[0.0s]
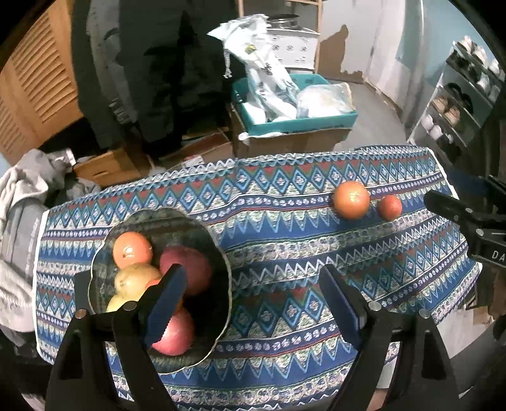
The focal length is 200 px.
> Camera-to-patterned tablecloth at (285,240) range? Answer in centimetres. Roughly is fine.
Seen from the camera, the patterned tablecloth at (285,240) lies at a depth of 28 centimeters.
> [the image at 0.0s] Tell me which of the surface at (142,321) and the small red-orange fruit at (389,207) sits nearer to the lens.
Between the surface at (142,321) and the small red-orange fruit at (389,207), the one closer to the camera is the surface at (142,321).
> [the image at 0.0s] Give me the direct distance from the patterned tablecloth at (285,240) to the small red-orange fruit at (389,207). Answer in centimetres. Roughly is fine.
From the patterned tablecloth at (285,240) to the small red-orange fruit at (389,207) it is 21 centimeters.
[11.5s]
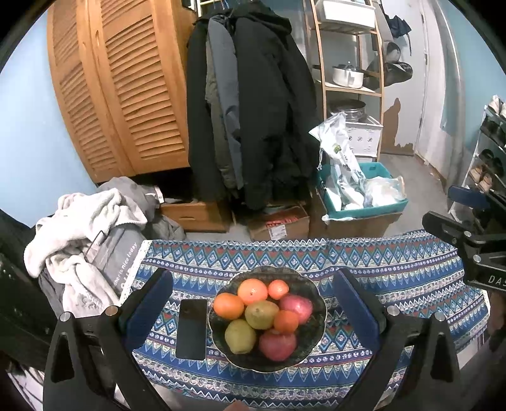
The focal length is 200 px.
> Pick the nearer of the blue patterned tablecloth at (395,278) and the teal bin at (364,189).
Measured from the camera, the closer of the blue patterned tablecloth at (395,278) and the teal bin at (364,189) is the blue patterned tablecloth.
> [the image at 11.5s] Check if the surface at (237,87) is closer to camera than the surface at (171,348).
No.
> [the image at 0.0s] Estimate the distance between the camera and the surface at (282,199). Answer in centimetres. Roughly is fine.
From the lens, the surface at (282,199) is about 32 centimeters away.
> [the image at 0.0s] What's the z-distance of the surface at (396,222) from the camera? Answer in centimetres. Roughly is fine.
From where the picture was taken, the surface at (396,222) is about 31 centimeters away.
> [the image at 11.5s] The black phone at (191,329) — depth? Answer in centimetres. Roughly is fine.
In camera coordinates, the black phone at (191,329) has a depth of 38 centimeters.
